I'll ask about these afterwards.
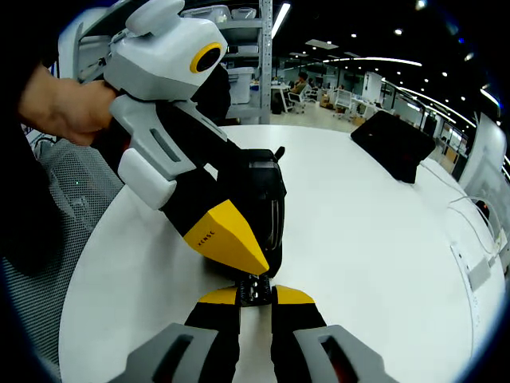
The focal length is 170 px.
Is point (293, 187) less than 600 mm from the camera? Yep
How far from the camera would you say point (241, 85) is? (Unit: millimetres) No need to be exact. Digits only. 867
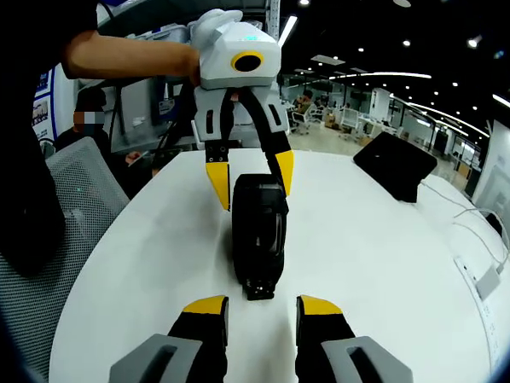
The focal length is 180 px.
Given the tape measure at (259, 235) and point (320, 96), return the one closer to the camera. tape measure at (259, 235)
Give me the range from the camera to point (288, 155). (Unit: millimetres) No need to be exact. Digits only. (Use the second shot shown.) 179
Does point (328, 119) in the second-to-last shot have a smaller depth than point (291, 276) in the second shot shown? Nope
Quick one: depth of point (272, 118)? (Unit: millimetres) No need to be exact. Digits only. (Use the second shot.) 177
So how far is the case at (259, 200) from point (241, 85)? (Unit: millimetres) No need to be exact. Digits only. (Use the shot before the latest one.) 1059
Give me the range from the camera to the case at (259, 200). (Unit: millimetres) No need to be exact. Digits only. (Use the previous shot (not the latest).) 106
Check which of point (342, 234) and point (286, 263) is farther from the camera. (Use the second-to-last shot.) point (342, 234)
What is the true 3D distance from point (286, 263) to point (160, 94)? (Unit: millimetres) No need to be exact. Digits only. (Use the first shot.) 172
